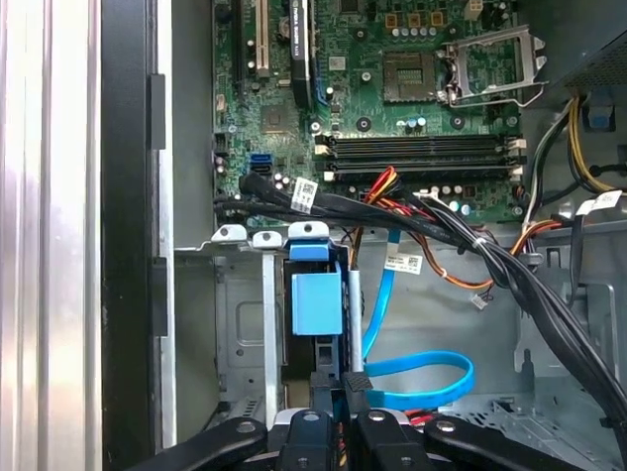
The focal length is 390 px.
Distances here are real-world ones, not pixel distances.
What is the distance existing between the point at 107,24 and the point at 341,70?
0.20m

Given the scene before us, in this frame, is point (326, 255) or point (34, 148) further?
point (34, 148)

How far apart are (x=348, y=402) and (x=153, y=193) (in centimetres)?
10.9

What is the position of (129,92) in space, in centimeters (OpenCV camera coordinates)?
(-7.4, -5.7, 15.6)

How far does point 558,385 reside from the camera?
28.0 centimetres

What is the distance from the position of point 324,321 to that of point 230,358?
178mm

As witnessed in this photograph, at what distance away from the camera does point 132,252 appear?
0.500 feet

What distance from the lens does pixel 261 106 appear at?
315mm

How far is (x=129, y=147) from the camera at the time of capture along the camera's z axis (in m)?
0.15

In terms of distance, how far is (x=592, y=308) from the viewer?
26.6 centimetres

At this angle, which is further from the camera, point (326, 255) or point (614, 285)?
point (614, 285)

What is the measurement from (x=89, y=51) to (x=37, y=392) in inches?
11.64

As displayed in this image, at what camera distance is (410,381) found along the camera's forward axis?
317mm

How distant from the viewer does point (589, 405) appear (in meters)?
0.25

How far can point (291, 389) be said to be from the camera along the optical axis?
0.17 m

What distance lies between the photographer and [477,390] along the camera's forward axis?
0.32 meters

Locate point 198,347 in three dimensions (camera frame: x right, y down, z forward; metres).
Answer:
(-0.078, 0.076, 0.263)

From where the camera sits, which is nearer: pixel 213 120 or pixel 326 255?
pixel 326 255

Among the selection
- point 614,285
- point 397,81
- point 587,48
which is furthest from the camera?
point 397,81

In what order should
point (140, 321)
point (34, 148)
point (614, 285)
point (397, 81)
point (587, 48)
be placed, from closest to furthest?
point (140, 321) < point (614, 285) < point (587, 48) < point (397, 81) < point (34, 148)

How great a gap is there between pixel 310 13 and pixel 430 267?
207mm

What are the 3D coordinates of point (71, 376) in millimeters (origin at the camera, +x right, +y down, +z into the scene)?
(-203, 118, 325)

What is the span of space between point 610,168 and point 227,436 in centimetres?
35.8
